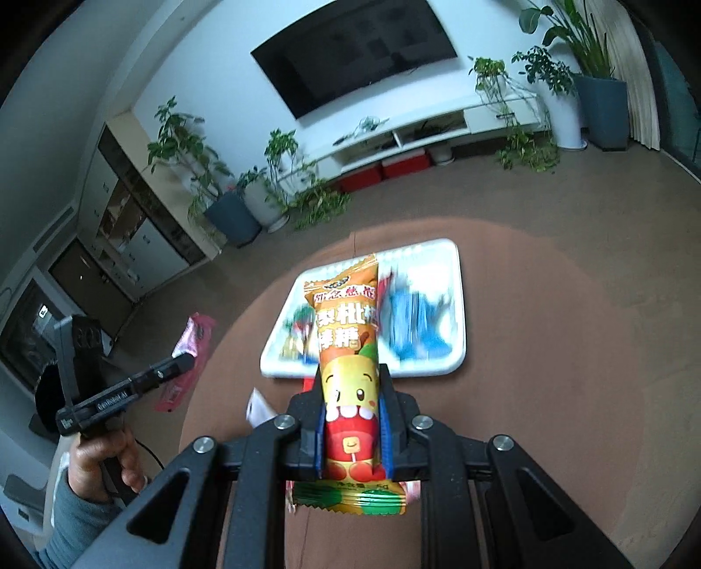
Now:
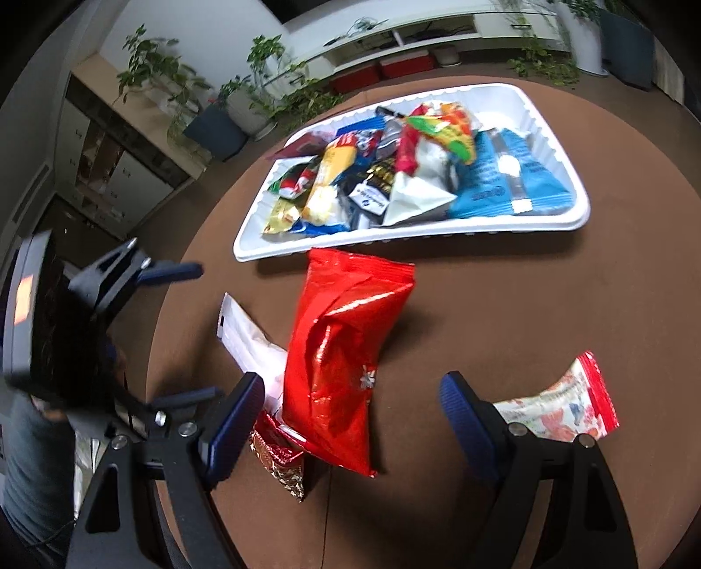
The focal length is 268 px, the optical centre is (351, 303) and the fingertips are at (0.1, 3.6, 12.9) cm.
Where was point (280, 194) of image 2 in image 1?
[292, 332]
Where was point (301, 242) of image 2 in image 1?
[301, 369]
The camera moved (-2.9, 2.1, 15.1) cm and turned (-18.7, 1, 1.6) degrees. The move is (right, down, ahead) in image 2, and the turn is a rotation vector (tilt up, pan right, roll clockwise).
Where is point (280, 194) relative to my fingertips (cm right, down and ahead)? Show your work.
In image 1: (292, 332)
Lens distortion: too large to triangulate
Depth by eye: about 24.9 cm
Right of the camera: about -7.2 cm
Down from the camera: about -11.1 cm
Offset = (right, down, depth) - fingertips = (-7.2, -11.1, 24.9) - (0.1, 3.6, 12.9) = (-7.3, -14.7, 12.0) cm
Between the fingers? no
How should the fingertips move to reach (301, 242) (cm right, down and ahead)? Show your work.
In image 1: (301, 369)
Lens distortion: too large to triangulate
Depth by eye: about 19.8 cm
Right of the camera: about -3.8 cm
Down from the camera: about -4.7 cm
Offset = (right, down, depth) - fingertips = (-3.8, -4.7, 19.8) - (0.1, 3.6, 12.9) = (-3.9, -8.3, 6.9) cm
Between the fingers? no
